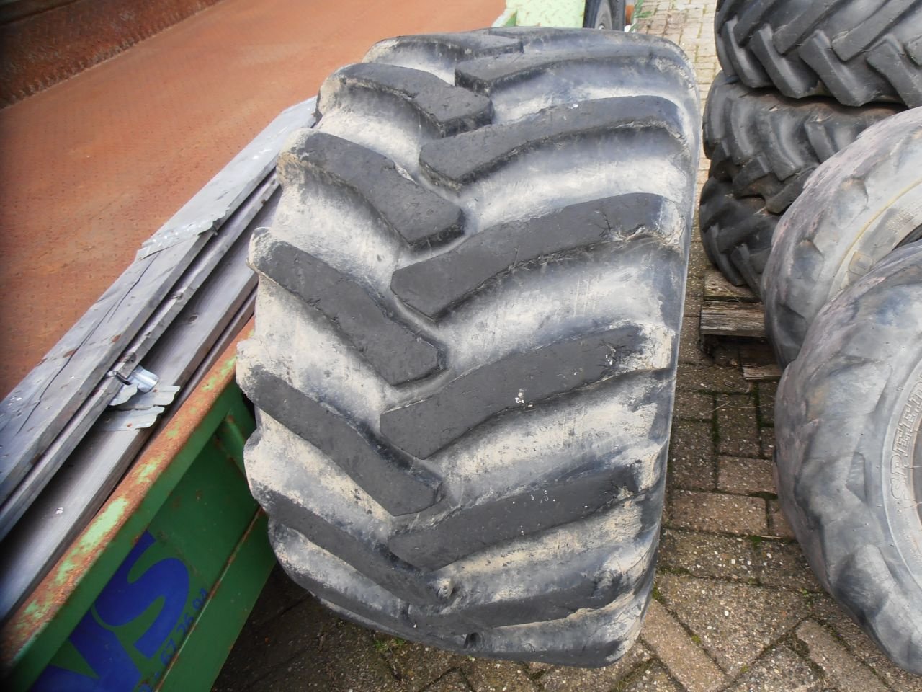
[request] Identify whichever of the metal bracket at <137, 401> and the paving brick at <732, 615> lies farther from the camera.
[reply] paving brick
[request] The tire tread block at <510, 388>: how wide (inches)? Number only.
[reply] 2.3
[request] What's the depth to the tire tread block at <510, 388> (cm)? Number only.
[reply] 101.5
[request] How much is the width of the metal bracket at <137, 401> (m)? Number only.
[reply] 0.083
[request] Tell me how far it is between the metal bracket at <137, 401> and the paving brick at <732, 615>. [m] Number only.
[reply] 1.021
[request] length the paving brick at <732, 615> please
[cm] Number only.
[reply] 22.1
